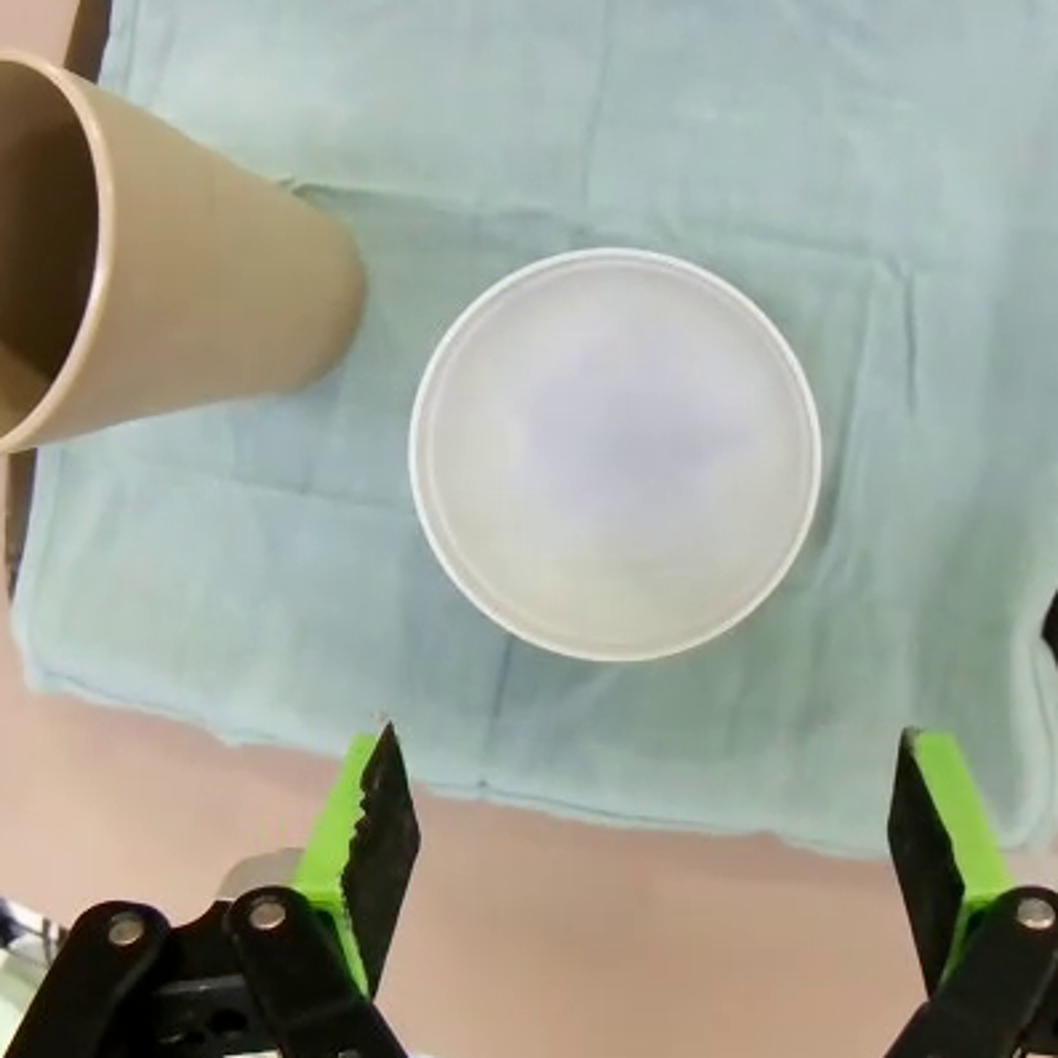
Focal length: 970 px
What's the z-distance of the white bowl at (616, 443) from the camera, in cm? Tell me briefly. The white bowl at (616, 443) has a depth from the camera of 30.9 cm.
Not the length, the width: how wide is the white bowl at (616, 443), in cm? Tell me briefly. From the image, the width of the white bowl at (616, 443) is estimated at 11.4 cm.
